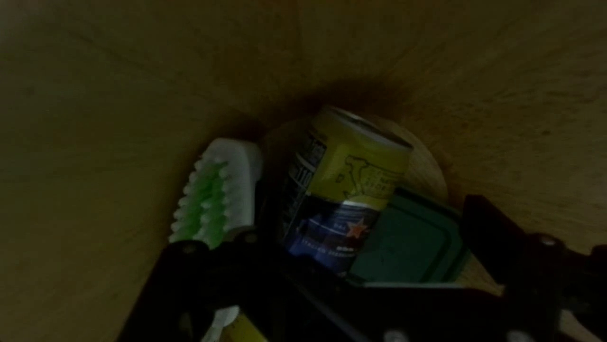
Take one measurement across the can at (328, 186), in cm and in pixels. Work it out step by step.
Real size ≈ 5.2 cm
Opposite edges: (289, 166), (380, 213)
Apparent size = √((380 - 289)² + (213 - 166)²) = 102 px
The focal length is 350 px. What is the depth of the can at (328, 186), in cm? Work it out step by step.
Depth = focal length · real size / apparent size = 350 · 5.2 / 102 = 17.8 cm
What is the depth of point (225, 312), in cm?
18.1
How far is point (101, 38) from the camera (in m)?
0.076
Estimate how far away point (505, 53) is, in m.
0.122
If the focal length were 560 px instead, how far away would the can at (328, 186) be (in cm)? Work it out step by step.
Depth = focal length · real size / apparent size = 560 · 5.2 / 102 = 28.5 cm
